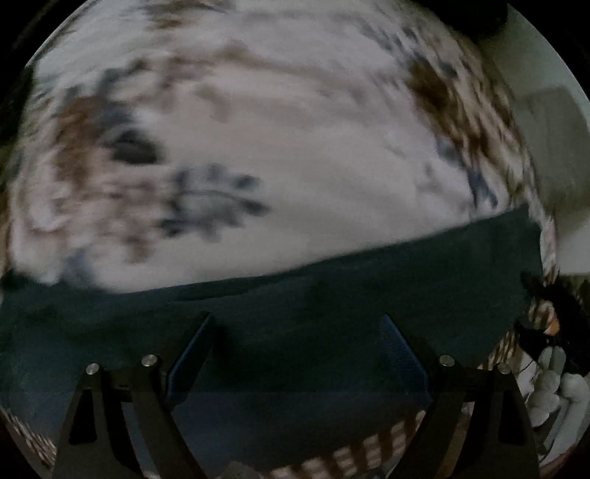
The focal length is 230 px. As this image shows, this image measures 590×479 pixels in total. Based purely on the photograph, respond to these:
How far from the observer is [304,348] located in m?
0.12

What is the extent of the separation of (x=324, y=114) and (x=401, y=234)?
11.3cm

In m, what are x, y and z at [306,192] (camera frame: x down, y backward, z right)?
(-0.038, -0.150, 0.007)

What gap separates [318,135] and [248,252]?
99 millimetres

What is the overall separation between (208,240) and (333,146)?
4.41 inches

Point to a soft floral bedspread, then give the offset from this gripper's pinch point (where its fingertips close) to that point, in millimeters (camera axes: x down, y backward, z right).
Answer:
[295, 166], offset (-92, -18, 0)

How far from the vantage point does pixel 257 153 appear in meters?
0.14

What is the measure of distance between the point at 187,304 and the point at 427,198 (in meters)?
0.20

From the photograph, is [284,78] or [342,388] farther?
[284,78]

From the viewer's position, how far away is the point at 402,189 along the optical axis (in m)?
0.17

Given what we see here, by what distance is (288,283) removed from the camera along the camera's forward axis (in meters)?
0.14

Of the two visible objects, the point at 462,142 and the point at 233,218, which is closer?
the point at 233,218

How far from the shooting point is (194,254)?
0.14 metres

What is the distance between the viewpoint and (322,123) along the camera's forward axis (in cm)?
15.4

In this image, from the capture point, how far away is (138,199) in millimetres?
129

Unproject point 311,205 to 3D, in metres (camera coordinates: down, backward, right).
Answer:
(-0.030, -0.151, 0.010)

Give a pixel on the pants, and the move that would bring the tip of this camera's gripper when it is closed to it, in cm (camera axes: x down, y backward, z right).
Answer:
(295, 331), offset (1.4, 0.3, 0.0)

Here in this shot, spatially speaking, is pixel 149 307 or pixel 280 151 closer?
pixel 149 307

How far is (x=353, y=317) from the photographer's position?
13.5cm
